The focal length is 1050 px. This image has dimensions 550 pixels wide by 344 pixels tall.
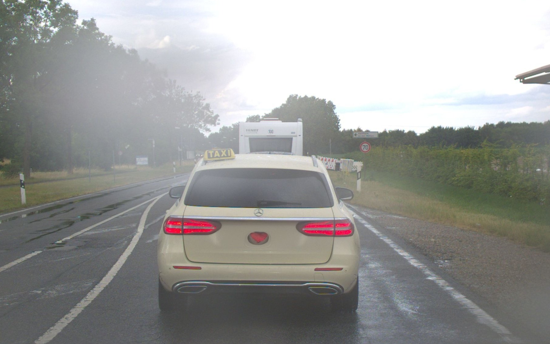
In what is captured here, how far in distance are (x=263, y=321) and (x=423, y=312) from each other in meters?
1.83

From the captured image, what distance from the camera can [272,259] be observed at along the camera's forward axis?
866 centimetres

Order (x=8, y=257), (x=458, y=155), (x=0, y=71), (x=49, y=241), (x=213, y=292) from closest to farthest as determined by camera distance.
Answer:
(x=213, y=292) < (x=8, y=257) < (x=49, y=241) < (x=458, y=155) < (x=0, y=71)

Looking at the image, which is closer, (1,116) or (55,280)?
(55,280)

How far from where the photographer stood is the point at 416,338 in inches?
336

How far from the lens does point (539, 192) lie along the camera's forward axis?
3015cm

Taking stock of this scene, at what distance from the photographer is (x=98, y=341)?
8.43m

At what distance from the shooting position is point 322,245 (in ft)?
28.5

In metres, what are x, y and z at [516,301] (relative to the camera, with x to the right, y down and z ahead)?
(2.53, 1.35, 10.98)

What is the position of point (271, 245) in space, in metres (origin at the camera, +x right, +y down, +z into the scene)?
(-0.03, 0.61, 8.70)

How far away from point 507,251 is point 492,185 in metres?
20.1

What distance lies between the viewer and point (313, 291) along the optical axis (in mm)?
8582

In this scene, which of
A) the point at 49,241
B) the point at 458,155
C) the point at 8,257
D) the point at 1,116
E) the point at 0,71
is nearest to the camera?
the point at 8,257

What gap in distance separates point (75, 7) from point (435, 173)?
30524 millimetres

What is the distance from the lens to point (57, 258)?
1497 centimetres

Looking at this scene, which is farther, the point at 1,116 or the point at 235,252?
the point at 1,116

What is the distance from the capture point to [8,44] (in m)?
57.1

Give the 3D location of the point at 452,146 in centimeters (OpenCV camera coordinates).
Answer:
(810, -117, 4774)

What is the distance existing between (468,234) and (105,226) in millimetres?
7177

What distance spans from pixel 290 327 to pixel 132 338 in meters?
1.29

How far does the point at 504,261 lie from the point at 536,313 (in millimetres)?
5410

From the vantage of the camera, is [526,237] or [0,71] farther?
[0,71]

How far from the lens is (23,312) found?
9.86 metres
